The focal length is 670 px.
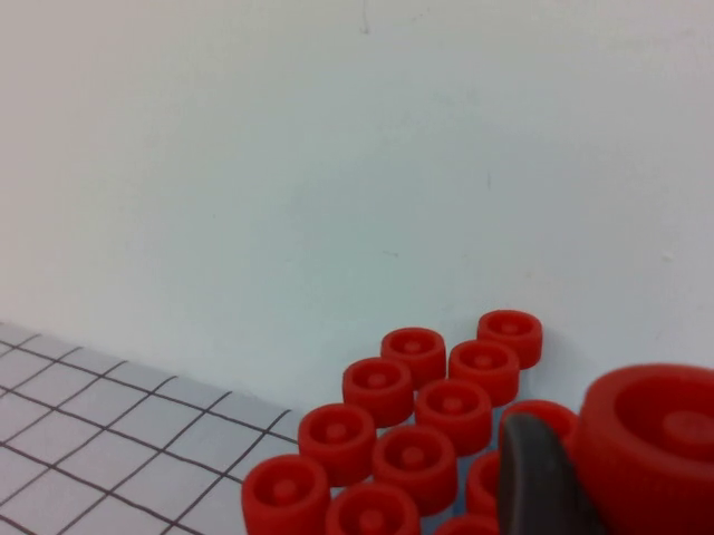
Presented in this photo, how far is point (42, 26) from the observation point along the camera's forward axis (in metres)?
0.394

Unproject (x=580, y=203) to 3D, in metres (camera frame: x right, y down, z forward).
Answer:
(0.097, -0.031, 0.283)

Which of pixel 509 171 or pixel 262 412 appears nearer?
pixel 509 171

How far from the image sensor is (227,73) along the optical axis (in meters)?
0.347

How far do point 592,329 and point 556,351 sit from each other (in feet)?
0.069

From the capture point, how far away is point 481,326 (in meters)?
0.303

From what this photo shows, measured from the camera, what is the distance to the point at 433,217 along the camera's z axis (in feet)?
1.058

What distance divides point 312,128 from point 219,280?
4.82 inches

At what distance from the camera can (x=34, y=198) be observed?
18.13 inches

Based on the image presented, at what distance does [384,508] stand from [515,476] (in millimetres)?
134

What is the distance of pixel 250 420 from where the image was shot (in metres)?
0.438

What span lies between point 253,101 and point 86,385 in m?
0.261

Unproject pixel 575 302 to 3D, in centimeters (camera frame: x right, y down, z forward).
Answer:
(10.0, 1.2, 30.0)

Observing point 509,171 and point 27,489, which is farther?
point 27,489

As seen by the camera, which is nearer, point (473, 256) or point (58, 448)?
point (473, 256)

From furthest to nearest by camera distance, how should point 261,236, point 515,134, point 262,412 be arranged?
point 262,412, point 261,236, point 515,134

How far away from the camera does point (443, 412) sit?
256 mm

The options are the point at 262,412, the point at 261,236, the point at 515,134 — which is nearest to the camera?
the point at 515,134

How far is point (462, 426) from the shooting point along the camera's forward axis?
24.3cm

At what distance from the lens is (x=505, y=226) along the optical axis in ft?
0.995

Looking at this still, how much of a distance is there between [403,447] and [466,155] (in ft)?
0.440

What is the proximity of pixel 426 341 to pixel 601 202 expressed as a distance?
0.094 metres

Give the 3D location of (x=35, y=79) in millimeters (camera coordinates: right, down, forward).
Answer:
(-190, -120, 413)
